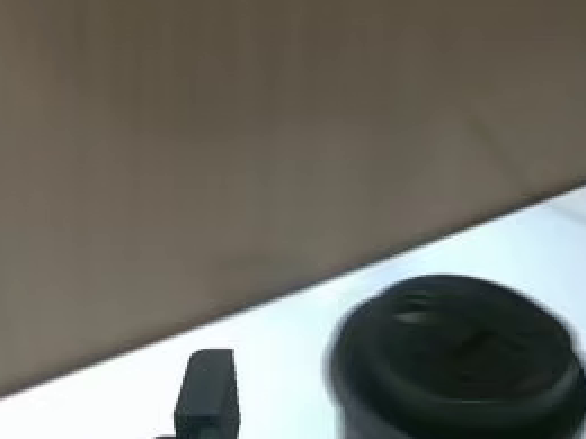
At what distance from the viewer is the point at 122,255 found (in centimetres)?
42.3

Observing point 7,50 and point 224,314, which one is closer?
point 7,50

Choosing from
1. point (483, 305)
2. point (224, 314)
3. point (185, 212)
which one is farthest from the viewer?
point (224, 314)

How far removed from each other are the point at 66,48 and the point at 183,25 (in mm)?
51

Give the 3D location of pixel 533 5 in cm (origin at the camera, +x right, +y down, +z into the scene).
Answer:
(13.9, -12.5, 50.1)

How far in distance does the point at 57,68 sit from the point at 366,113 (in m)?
0.172

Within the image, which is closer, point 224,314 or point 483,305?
point 483,305

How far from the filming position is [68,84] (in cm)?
36.4

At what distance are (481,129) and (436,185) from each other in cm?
4.4

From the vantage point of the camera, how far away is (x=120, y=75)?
37.5cm

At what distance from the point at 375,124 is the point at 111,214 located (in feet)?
0.499

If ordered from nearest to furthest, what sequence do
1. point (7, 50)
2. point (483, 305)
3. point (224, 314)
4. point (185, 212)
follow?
point (483, 305)
point (7, 50)
point (185, 212)
point (224, 314)

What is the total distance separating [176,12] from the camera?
0.375 m

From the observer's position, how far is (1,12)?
13.15 inches

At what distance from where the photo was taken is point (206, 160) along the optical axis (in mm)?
423

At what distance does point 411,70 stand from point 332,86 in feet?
0.175

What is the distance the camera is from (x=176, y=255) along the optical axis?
44.3cm

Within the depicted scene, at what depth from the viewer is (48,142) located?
0.371 meters

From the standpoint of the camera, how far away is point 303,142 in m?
0.453

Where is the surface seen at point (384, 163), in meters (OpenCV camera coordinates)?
(0.052, -0.032, 0.497)

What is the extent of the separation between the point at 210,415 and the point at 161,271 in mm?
278

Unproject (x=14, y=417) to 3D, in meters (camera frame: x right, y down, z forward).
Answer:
(-0.124, 0.089, 0.416)

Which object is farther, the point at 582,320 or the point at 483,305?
the point at 582,320
